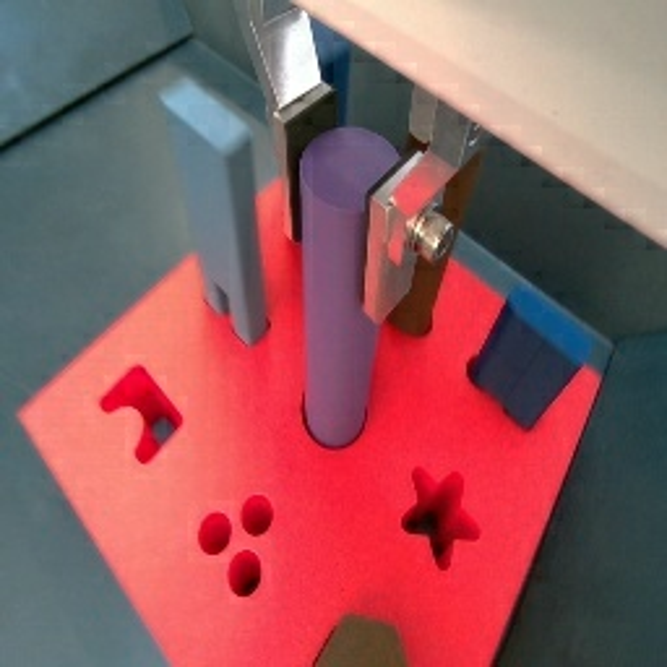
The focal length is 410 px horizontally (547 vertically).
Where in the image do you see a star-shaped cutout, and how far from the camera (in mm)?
(439, 509), 233 mm

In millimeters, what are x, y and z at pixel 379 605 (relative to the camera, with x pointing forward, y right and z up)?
(179, 24, -90)

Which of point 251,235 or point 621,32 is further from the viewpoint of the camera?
point 251,235

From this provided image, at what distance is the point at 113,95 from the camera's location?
16.47 inches

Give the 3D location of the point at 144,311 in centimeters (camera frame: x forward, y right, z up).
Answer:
(24.2, -10.8, 1.0)

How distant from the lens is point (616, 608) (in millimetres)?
191

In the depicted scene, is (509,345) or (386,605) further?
(509,345)

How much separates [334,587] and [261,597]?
3.2 cm

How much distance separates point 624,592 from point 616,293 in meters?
0.17

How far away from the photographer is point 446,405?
224mm

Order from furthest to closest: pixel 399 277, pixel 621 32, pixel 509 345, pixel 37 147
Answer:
pixel 37 147
pixel 509 345
pixel 399 277
pixel 621 32

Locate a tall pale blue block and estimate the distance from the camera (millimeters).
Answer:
(220, 196), 172 millimeters

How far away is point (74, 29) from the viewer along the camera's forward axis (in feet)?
1.32

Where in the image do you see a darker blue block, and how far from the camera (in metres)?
(535, 360), 0.194 metres

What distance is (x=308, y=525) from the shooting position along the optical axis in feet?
0.63

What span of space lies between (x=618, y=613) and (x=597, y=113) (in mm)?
204

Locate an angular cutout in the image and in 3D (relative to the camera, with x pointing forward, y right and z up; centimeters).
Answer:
(149,405), at (24.7, -10.7, -3.3)

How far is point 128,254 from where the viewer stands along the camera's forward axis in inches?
12.84

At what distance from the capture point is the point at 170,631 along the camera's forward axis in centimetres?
17.0

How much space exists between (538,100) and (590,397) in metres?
0.21

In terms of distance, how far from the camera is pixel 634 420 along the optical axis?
0.821 feet
